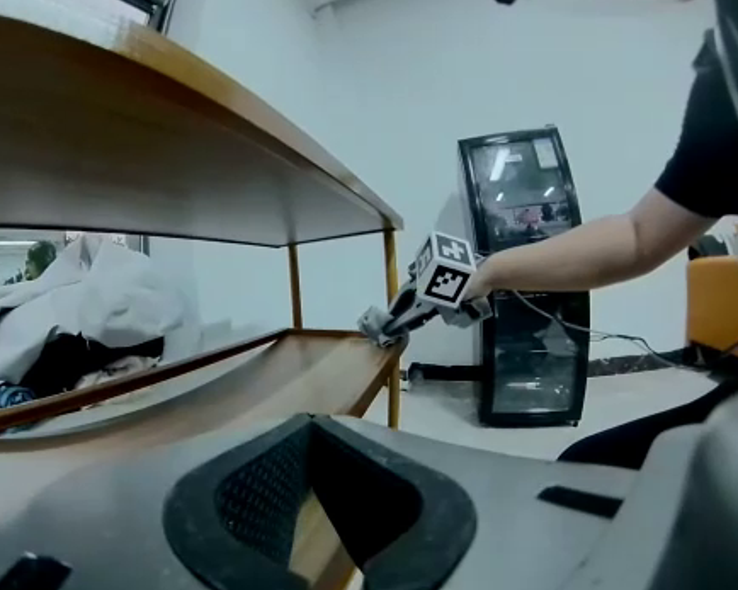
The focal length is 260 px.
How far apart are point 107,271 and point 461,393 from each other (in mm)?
1391

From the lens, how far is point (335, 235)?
0.513m

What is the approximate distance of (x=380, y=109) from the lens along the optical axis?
131.2 centimetres

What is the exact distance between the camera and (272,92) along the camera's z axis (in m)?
0.776

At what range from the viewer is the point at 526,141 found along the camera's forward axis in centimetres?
81.6

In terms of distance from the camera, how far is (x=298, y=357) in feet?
1.425

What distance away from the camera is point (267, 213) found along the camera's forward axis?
27.8cm

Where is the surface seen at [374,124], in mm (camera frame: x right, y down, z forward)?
(72, -961, 1325)

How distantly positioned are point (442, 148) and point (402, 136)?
22.8 centimetres

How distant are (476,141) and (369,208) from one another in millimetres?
825

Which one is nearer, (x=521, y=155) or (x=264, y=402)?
(x=264, y=402)

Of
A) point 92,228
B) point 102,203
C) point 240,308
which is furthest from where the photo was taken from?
point 240,308

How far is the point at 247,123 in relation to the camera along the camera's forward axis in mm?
98

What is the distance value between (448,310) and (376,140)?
128.6 centimetres

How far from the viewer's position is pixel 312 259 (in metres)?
1.330

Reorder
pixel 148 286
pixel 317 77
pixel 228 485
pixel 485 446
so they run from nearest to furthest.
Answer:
pixel 228 485
pixel 148 286
pixel 485 446
pixel 317 77

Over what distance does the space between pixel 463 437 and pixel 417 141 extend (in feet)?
4.536

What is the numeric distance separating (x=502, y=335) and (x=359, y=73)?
5.344 ft

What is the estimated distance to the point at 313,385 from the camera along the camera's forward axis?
317 millimetres

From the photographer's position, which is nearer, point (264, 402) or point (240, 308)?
point (264, 402)

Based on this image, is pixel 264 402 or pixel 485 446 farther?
pixel 485 446

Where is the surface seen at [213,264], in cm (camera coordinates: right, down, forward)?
(-37.5, -7.7, 54.6)

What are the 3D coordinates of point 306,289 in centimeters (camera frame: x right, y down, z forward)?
(-33.0, -2.8, 134.9)
